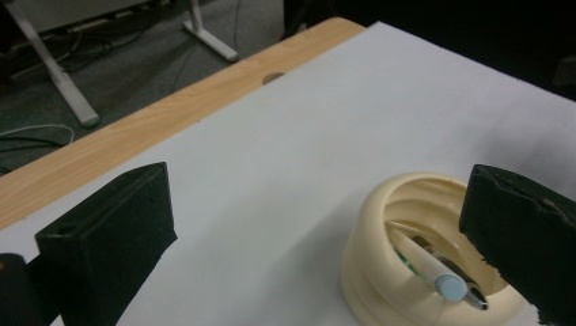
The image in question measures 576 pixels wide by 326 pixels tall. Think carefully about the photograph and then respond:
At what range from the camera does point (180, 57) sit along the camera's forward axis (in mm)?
1621

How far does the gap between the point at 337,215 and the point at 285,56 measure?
12.86 inches

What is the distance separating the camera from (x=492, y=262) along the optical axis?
0.079 metres

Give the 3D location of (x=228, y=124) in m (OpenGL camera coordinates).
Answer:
(-0.075, 0.050, -0.373)

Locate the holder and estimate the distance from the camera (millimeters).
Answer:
[400,270], 163 millimeters

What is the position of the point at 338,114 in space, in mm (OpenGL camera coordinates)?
(67, 64, -390)

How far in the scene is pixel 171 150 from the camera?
1.133 feet

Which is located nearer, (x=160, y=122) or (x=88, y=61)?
(x=160, y=122)

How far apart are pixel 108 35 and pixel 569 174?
2.139m

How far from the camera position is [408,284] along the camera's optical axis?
159 millimetres

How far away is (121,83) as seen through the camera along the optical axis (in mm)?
1466

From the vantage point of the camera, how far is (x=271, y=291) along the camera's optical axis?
24.6cm

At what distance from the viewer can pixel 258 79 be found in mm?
468

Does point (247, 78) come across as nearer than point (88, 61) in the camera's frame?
Yes

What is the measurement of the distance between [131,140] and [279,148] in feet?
0.639

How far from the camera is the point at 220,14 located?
1969mm

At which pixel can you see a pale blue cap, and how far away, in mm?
(453, 288), 134 mm

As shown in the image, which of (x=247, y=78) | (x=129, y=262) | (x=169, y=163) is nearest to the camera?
(x=129, y=262)

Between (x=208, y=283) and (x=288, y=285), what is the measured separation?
68mm
